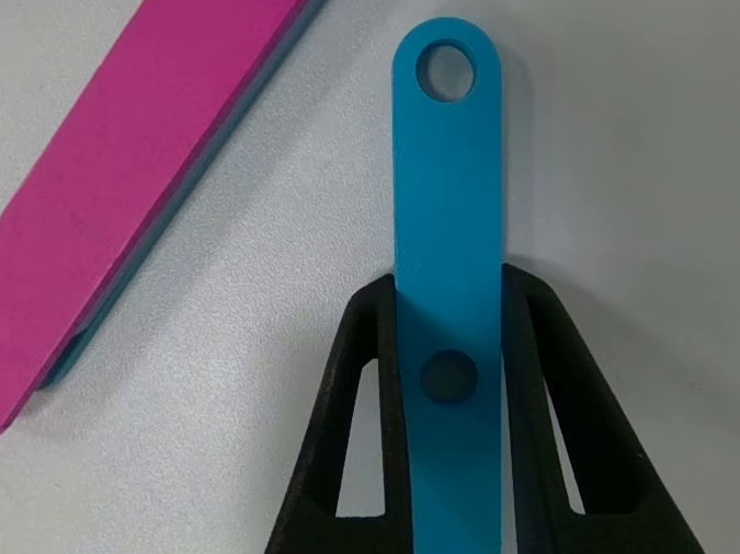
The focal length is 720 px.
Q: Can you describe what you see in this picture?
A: Your two black gripper fingers are on either side of a blue strip with a round hole near its end, and a pink strip with a bluish layer beneath it lies at the left on a pale grey surface.
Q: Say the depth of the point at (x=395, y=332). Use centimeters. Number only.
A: 11.3
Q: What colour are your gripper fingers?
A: Black
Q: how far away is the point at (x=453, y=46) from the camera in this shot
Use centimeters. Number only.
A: 12.0
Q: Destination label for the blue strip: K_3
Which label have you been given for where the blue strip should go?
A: The blue strip should go to K_3.
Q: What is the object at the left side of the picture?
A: A flat pink strip
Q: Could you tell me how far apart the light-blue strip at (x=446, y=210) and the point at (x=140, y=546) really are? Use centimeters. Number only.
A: 8.4
